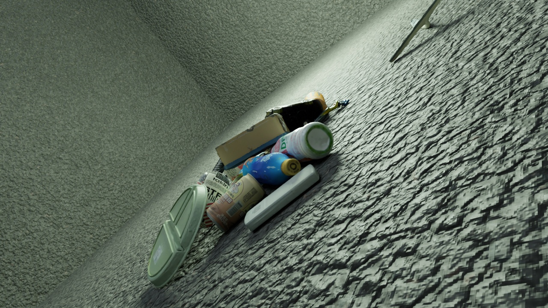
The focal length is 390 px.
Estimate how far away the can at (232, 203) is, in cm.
78.0
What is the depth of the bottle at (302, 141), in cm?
79.1
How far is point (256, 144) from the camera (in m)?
0.879
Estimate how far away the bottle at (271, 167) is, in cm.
78.7
